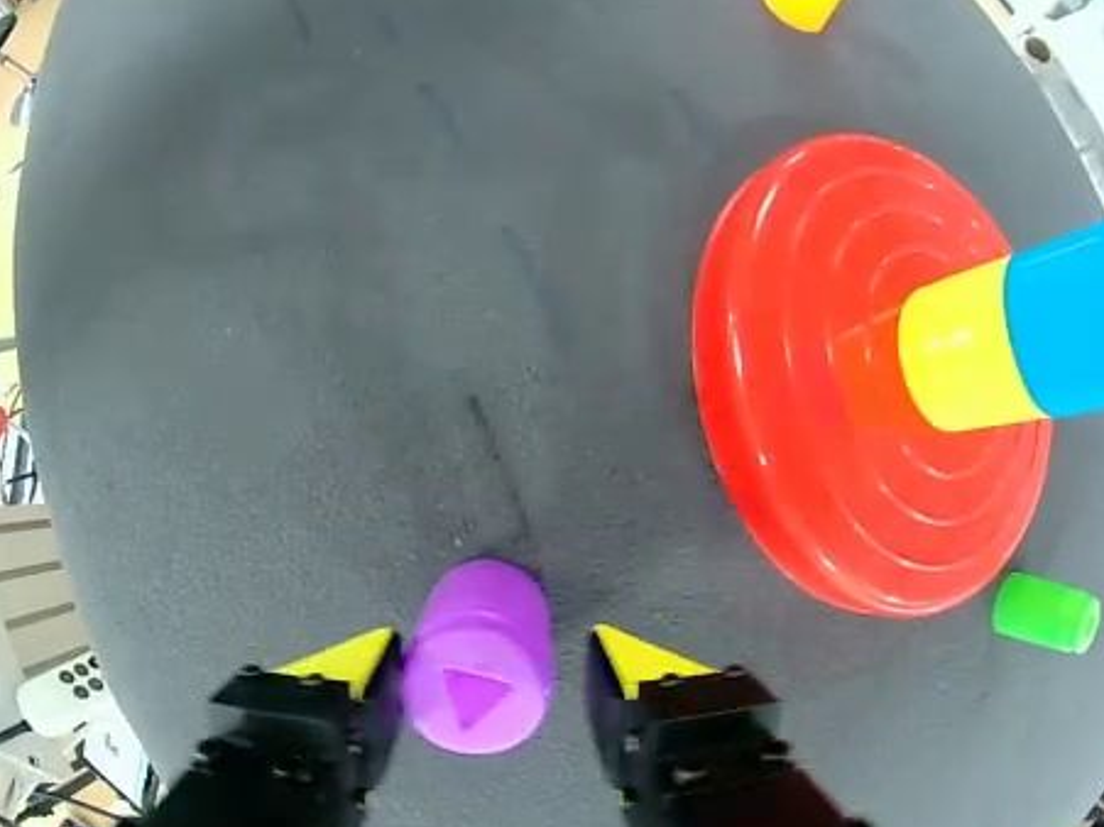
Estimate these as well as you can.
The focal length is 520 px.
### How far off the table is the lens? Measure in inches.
5.9 inches

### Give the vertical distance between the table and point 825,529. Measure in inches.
0.9 inches

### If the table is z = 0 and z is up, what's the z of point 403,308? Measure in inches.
0.0 inches

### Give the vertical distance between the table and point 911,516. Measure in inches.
0.9 inches

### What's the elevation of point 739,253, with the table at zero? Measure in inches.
0.7 inches

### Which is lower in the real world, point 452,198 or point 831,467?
Point 452,198

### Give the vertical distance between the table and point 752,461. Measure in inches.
0.8 inches

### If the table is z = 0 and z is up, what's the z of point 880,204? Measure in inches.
0.9 inches

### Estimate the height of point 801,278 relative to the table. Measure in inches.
0.8 inches

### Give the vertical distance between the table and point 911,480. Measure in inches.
0.9 inches

